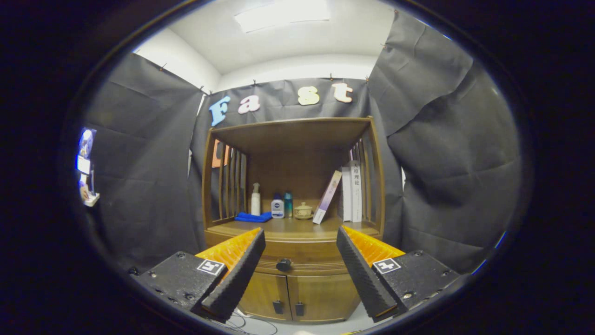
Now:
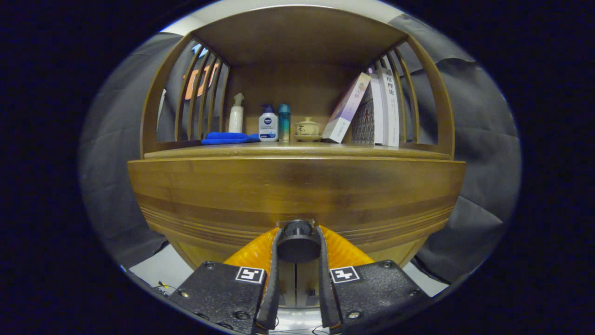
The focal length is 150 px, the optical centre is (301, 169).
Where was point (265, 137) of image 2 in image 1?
[276, 216]
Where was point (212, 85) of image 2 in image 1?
[236, 173]
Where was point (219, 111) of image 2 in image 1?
[243, 191]
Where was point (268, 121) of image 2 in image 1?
[277, 205]
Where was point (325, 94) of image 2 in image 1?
[318, 178]
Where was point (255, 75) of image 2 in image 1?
[266, 163]
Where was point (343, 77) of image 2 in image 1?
[331, 160]
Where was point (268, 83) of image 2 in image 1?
[276, 171]
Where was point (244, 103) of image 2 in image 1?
[260, 189]
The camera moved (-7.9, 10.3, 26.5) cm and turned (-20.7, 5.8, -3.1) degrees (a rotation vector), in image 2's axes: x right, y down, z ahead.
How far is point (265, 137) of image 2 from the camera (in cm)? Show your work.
Match in image 1: (276, 216)
Lens distortion: too large to triangulate
Depth by eye ≈ 47.4 cm
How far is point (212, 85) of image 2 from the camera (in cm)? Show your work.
Match in image 1: (236, 173)
Lens distortion: too large to triangulate
Depth by eye ≈ 39.0 cm
